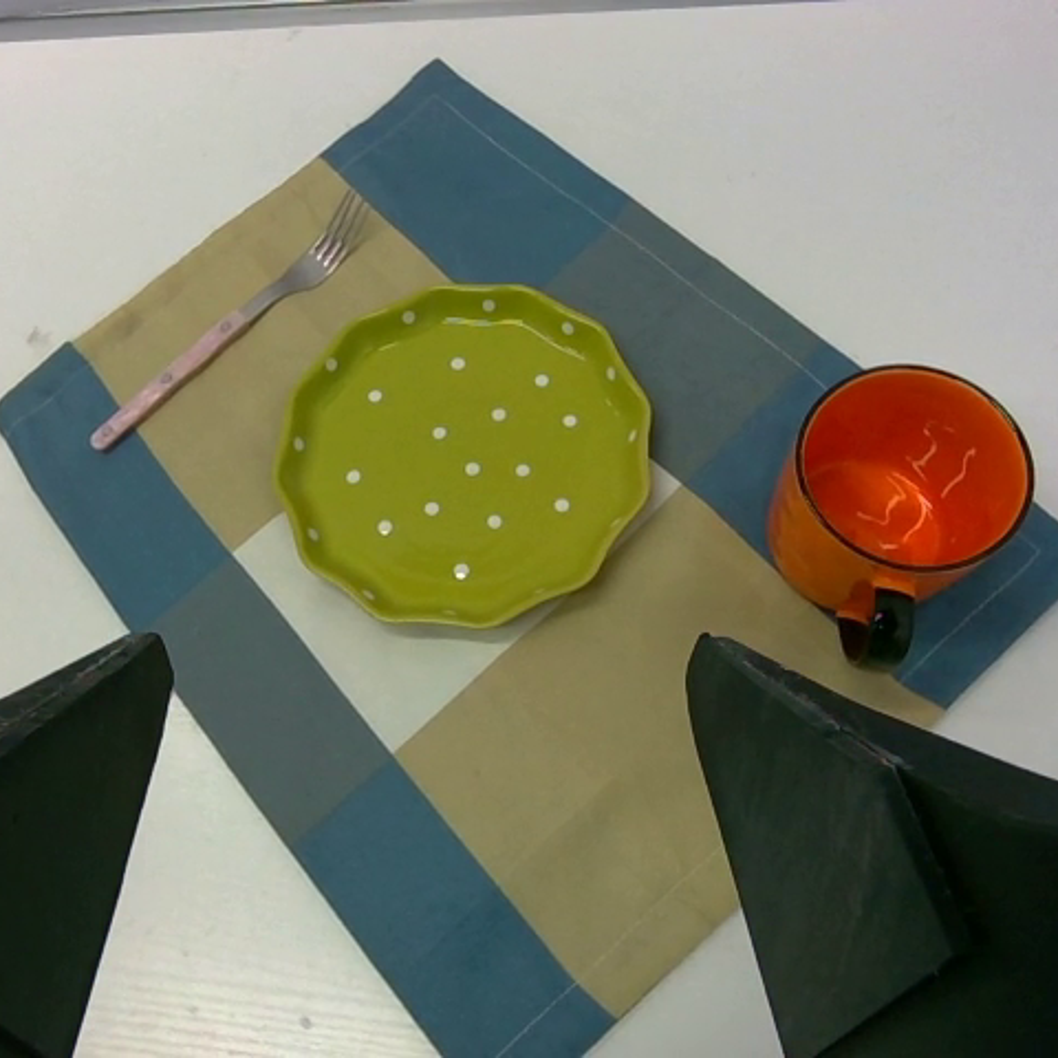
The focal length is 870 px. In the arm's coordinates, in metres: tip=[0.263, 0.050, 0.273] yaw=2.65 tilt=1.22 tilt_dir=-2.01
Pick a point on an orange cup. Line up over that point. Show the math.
Orange cup: pixel (907, 474)
Spot straight below the gripper: (525, 779)
Offset right in the picture ≈ 0.185 m
Offset up in the picture ≈ 0.133 m
Picture right, in the arm's axes = (cos(yaw), sin(yaw)) = (cos(2.65), sin(2.65)) = (-0.882, 0.472)
Picture up, in the arm's axes = (-sin(yaw), cos(yaw)) = (-0.472, -0.882)
Move = offset right × picture right + offset up × picture up = 0.185 × (-0.882, 0.472) + 0.133 × (-0.472, -0.882) = (-0.226, -0.030) m
Target = tip + move = (0.263, 0.050) + (-0.226, -0.030) = (0.037, 0.020) m
Length of the move = √((-0.226)² + (-0.030)²) = 0.228 m
Already lined up (within 0.02 m)? 0.228 ≥ 0.02, so no
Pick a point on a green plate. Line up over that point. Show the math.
Green plate: pixel (466, 461)
Spot straight below the gripper: (525, 779)
Offset right in the picture ≈ -0.024 m
Offset up in the picture ≈ 0.161 m
Picture right, in the arm's axes = (cos(yaw), sin(yaw)) = (cos(2.65), sin(2.65)) = (-0.882, 0.472)
Picture up, in the arm's axes = (-sin(yaw), cos(yaw)) = (-0.472, -0.882)
Move = offset right × picture right + offset up × picture up = -0.024 × (-0.882, 0.472) + 0.161 × (-0.472, -0.882) = (-0.055, -0.153) m
Target = tip + move = (0.263, 0.050) + (-0.055, -0.153) = (0.208, -0.103) m
Length of the move = √((-0.055)² + (-0.153)²) = 0.163 m
Already lined up (within 0.02 m)? 0.163 ≥ 0.02, so no
